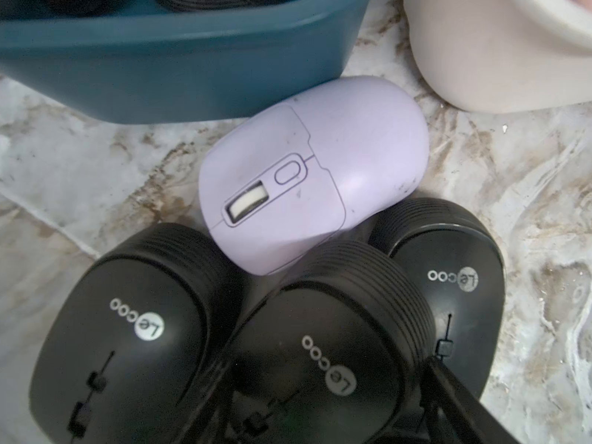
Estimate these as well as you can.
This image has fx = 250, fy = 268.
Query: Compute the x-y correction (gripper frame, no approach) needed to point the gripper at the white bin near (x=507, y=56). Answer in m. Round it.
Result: It's 0.06 metres to the right and 0.10 metres up.
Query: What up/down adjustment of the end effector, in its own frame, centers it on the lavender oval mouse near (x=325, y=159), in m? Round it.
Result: You'd move 0.07 metres up.
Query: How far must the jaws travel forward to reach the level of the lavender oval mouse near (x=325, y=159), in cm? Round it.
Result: That'd be 3 centimetres.
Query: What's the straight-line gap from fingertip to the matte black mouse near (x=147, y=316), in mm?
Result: Roughly 66 millimetres.
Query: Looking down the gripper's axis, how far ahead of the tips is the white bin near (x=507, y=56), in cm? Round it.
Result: 4 centimetres forward.
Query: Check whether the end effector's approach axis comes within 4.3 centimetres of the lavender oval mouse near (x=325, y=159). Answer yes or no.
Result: no
